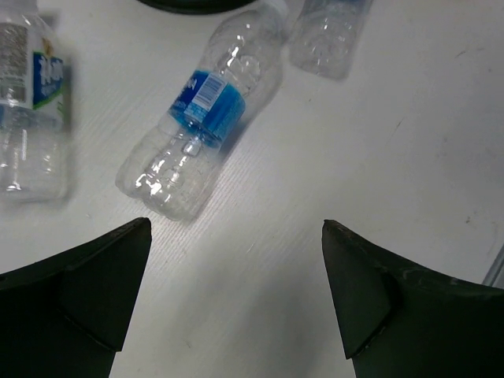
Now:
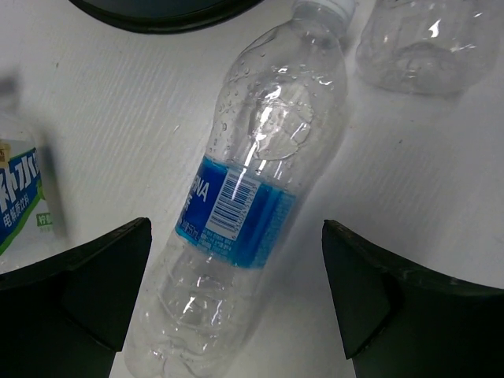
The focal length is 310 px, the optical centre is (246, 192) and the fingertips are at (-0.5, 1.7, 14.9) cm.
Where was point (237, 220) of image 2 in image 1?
[212, 100]
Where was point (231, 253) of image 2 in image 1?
[205, 119]
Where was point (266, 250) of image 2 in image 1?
[224, 129]
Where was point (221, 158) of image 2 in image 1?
[207, 69]
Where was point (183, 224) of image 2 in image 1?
[176, 103]
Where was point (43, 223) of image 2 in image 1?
[60, 109]
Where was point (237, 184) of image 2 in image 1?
[215, 80]
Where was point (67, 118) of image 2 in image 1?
[90, 50]
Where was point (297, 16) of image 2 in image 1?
[258, 9]
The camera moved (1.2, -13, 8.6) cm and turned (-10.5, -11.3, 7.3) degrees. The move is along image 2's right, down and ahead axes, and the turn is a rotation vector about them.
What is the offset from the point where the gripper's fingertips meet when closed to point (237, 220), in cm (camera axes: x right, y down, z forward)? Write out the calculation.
In image 1: (212, 100)
Lens distortion: small
Corrected for the turn = (212, 100) rotated by (10.5, 11.3, -7.3) degrees = (257, 36)
Parallax in y = 36 - 220 = -184 px
Pixels from centre = 36 - 192 = -156 px
Depth = (focal length * move down - pixels from centre * move ahead) / parallax = (310 * (-13) - (-156) * 8.6) / (-184) = (-4030 - (-1341.6)) / (-184) = -2688.4 / (-184) = 14.6 cm
Right of the camera = (x - centre x) * depth / focal length = (237 - 246) * 14.6 / 310 = -0.4 cm
Down from the camera = (y - centre y) * depth / focal length = (220 - 192) * 14.6 / 310 = 1.3 cm
From the fingertips = (right, down, depth) - fingertips = (-0.4, 1.3, 14.6) - (-0.5, 1.7, 14.9) = (0.1, -0.4, -0.3) cm
Is that point where the fingertips would close? yes
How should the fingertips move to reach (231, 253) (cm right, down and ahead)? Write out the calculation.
In image 1: (205, 119)
Lens distortion: small
Corrected for the turn = (205, 119) rotated by (10.5, 11.3, -7.3) degrees = (253, 59)
Parallax in y = 59 - 253 = -194 px
Pixels from centre = 59 - 192 = -133 px
Depth = (focal length * move down - pixels from centre * move ahead) / parallax = (310 * (-13) - (-133) * 8.6) / (-194) = (-4030 - (-1143.8)) / (-194) = -2886.2 / (-194) = 14.9 cm
Right of the camera = (x - centre x) * depth / focal length = (231 - 246) * 14.9 / 310 = -0.7 cm
Down from the camera = (y - centre y) * depth / focal length = (253 - 192) * 14.9 / 310 = 2.9 cm
From the fingertips = (right, down, depth) - fingertips = (-0.7, 2.9, 14.9) - (-0.5, 1.7, 14.9) = (-0.2, 1.2, 0.0) cm
Is that point where the fingertips would close? yes
